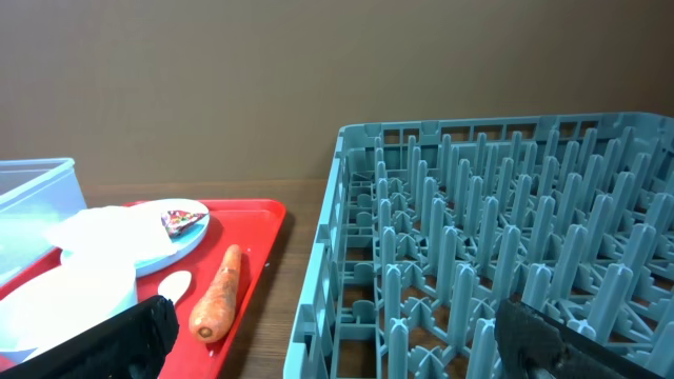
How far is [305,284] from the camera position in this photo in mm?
232

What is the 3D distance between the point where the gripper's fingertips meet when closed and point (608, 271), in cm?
24.4

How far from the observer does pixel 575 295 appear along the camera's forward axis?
1.044ft

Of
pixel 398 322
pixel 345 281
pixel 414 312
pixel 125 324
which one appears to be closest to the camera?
pixel 125 324

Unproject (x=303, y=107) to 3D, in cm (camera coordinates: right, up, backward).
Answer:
(-5.1, 14.0, -59.0)

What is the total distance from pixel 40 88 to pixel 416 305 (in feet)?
2.441

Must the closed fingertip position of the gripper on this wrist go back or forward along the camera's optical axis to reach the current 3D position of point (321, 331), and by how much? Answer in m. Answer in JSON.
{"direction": "forward", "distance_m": 0.146}

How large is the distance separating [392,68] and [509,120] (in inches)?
8.31

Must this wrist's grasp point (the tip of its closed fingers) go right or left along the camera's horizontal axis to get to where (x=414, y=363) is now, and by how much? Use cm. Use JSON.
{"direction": "right", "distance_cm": 6.1}

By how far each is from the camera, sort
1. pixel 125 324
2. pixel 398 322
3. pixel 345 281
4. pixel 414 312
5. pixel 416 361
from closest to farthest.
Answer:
pixel 125 324
pixel 398 322
pixel 416 361
pixel 414 312
pixel 345 281

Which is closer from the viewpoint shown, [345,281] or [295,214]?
[345,281]

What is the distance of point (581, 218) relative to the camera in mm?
401

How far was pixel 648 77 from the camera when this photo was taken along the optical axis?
1.713 ft

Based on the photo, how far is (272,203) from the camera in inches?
20.42

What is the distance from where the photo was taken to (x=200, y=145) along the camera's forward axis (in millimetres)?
639

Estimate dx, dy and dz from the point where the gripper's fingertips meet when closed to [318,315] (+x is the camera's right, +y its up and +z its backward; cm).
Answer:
(-1.0, -5.3, -14.2)

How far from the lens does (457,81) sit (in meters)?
0.550

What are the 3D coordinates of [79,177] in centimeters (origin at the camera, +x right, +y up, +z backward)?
(-52.2, 2.4, -69.5)

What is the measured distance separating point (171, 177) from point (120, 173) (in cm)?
10.7

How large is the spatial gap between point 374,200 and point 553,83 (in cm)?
34.7

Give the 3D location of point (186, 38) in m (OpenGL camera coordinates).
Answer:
(-0.240, 0.246, -0.555)

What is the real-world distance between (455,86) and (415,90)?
2.53 inches

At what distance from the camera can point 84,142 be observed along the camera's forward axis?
2.161ft

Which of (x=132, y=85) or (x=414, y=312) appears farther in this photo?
(x=132, y=85)

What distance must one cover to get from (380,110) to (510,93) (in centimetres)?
21.0

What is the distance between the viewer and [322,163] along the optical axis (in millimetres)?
634

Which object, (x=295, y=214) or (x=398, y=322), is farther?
(x=295, y=214)
